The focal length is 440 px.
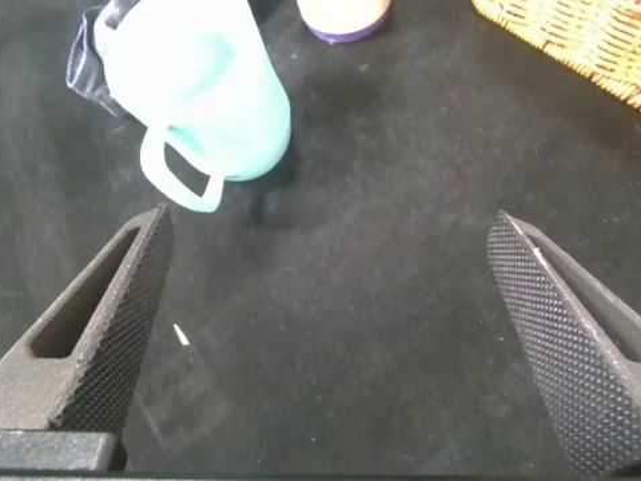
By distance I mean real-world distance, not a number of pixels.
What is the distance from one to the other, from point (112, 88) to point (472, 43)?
0.688 feet

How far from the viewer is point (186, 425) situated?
0.245 meters

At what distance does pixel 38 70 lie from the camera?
357 millimetres

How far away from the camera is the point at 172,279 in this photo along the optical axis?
10.79 inches

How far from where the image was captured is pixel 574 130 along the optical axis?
0.241m

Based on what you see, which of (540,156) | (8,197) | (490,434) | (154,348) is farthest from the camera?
(8,197)

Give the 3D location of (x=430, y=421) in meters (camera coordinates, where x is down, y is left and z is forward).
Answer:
(0.090, -0.055, 0.218)

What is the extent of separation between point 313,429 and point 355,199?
0.430 ft

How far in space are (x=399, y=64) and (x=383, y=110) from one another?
0.033 m

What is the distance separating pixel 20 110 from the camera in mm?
348

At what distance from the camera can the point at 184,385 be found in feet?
0.828

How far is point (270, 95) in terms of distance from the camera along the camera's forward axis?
239 millimetres

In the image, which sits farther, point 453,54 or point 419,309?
point 453,54

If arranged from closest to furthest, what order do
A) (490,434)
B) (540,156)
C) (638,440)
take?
(638,440) → (490,434) → (540,156)

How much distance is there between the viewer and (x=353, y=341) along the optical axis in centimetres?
23.7

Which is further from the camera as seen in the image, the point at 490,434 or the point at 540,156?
the point at 540,156

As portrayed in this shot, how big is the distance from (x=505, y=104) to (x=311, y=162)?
0.384 feet

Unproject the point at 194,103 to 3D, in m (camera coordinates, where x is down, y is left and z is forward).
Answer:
(-0.064, 0.059, 0.200)

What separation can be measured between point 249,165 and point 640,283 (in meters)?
0.212

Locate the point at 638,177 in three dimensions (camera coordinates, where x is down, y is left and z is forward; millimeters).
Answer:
(-32, -161, 227)

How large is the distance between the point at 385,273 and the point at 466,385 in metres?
0.070

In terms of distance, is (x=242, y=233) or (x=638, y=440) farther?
(x=242, y=233)

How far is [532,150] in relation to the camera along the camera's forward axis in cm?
24.4
